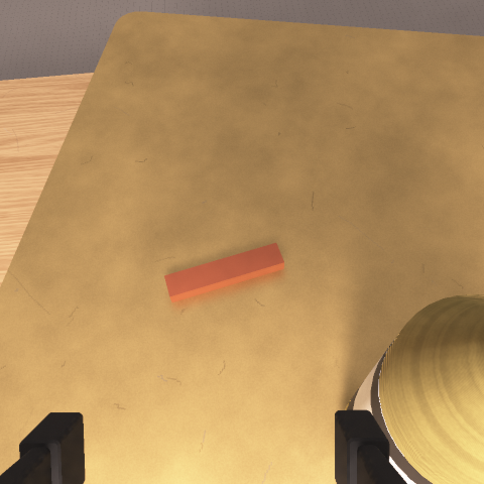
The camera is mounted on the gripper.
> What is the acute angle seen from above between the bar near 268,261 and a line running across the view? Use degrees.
18
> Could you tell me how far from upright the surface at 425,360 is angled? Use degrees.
29
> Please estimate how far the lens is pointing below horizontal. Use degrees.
60
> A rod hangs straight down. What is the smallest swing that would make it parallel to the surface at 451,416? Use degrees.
29
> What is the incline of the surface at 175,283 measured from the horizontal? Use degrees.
0
